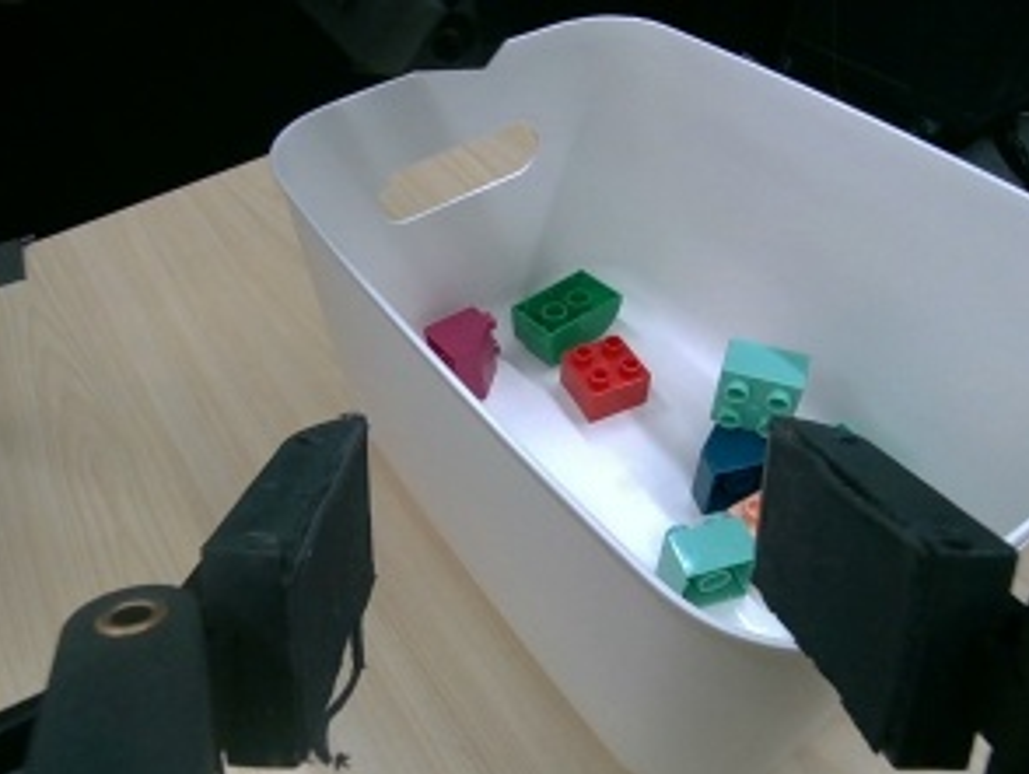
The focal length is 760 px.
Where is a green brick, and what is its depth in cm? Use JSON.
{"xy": [565, 313], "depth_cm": 37.9}
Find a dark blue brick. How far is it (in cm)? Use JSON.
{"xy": [726, 467], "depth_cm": 30.6}
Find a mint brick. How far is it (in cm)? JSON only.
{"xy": [761, 383], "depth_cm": 29.4}
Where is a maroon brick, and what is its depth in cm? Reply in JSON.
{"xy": [463, 348], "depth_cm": 36.0}
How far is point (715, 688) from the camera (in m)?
0.166
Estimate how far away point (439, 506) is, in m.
0.292
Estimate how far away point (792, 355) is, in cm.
30.0
